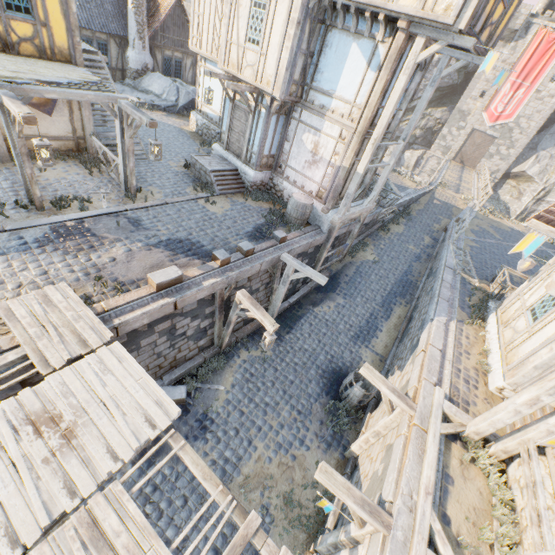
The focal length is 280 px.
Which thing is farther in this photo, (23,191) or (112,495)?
(23,191)

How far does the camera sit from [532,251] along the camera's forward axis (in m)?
4.81

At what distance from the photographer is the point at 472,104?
33.1 meters

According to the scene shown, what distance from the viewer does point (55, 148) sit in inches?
413

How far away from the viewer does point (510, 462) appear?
238 inches

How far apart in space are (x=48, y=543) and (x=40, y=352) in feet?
9.44

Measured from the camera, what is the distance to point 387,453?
21.2ft

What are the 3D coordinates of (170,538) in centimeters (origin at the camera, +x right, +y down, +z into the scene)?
(-240, 585, 621)

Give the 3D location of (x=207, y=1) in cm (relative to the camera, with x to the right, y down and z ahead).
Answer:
(-323, -1280, 1286)

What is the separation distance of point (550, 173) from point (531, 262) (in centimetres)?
3452

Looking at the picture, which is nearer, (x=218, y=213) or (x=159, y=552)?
(x=159, y=552)

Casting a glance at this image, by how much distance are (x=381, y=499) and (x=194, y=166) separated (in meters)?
13.0

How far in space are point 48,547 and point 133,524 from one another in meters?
0.92

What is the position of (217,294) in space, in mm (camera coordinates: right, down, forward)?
(-1831, 514, 8430)

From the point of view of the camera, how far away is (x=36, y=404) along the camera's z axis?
4402 millimetres

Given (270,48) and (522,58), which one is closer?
(270,48)

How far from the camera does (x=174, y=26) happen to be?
1966cm

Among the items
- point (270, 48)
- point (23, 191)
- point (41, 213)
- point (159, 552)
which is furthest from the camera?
point (270, 48)

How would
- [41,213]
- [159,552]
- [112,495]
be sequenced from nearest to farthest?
[159,552], [112,495], [41,213]

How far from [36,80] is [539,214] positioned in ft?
48.9

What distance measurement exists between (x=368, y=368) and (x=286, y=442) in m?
3.65

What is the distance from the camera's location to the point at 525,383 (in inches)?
282

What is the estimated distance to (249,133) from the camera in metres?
11.8
